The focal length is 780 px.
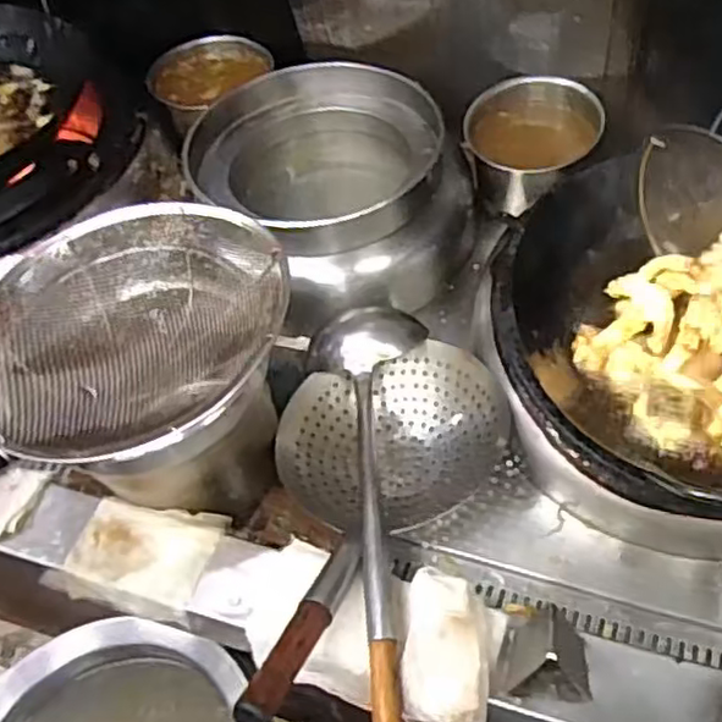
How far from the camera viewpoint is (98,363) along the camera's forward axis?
74.1cm

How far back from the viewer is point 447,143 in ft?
3.335

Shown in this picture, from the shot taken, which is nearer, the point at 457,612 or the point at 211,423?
the point at 457,612

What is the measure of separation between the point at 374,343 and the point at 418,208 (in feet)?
0.696

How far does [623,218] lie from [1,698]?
815mm

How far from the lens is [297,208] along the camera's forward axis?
1051 millimetres

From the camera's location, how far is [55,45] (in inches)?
46.11

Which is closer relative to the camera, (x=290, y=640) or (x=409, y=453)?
(x=290, y=640)

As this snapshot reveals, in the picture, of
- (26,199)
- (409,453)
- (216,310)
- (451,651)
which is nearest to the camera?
(451,651)

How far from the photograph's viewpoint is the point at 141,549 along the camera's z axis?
0.758m

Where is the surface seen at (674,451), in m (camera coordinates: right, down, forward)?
(0.289, 0.084, 0.691)

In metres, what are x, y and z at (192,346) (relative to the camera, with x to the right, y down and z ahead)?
(-0.154, -0.013, 0.760)

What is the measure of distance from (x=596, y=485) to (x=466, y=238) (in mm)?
404

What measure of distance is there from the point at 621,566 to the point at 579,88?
614 mm

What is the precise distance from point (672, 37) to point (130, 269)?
682 millimetres

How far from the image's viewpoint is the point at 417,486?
2.723 feet

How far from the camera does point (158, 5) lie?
1.317 m

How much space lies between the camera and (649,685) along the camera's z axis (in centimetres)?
61.0

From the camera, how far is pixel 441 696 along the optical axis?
60.2 cm

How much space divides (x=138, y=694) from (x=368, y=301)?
49.2 centimetres

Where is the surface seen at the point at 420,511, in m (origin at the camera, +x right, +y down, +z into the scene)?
(0.064, 0.157, 0.813)

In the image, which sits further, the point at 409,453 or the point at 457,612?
the point at 409,453

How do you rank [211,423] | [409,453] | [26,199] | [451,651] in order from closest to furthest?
[451,651] → [211,423] → [409,453] → [26,199]
